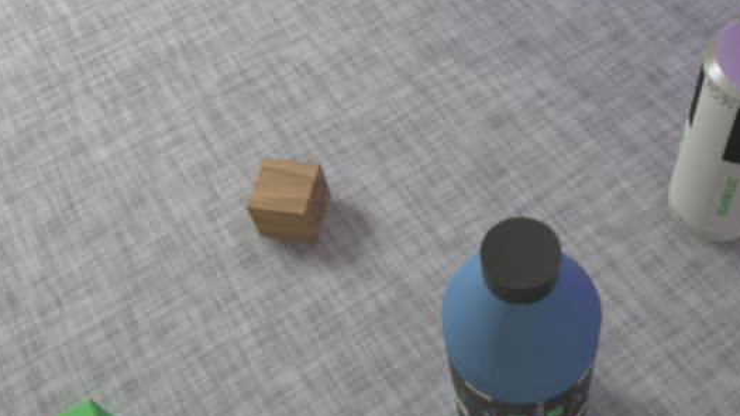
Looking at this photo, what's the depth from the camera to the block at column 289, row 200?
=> approx. 516 mm
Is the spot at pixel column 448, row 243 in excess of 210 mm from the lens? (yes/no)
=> yes
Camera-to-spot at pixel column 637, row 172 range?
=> approx. 532 mm
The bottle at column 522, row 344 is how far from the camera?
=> approx. 342 mm
